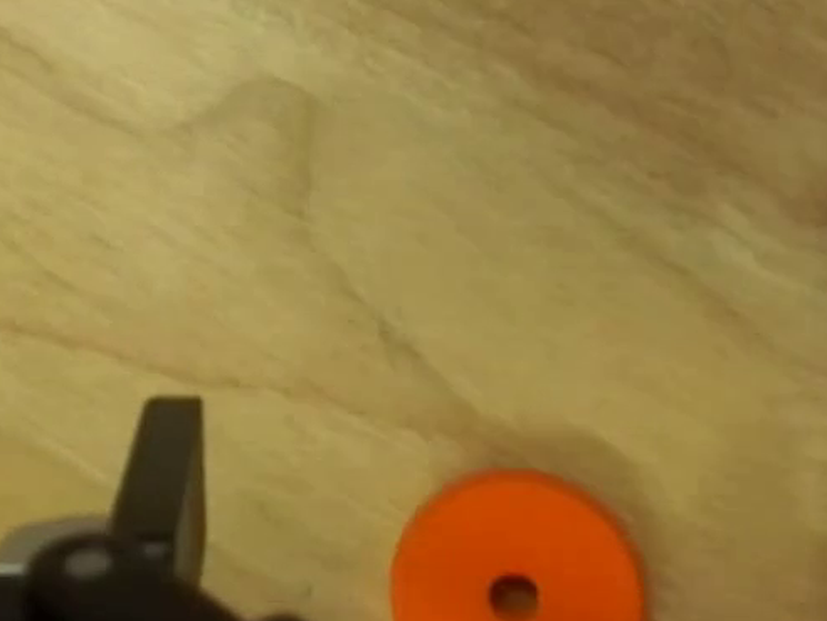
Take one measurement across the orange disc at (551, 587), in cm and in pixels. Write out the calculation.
Real size ≈ 3.6 cm
Opposite edges: (391, 605), (642, 578)
Size in pixels = sqrt((642 - 391)^2 + (605 - 578)^2) = 252 px
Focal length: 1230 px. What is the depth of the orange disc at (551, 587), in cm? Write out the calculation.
Distance from the camera = focal length * real size / size in pixels = 1230 * 3.6 / 252 = 17.6 cm
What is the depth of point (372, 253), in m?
0.191
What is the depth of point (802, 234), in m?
0.180
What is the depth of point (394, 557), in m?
0.190
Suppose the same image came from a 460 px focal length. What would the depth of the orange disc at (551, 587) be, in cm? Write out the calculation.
Distance from the camera = focal length * real size / size in pixels = 460 * 3.6 / 252 = 6.6 cm
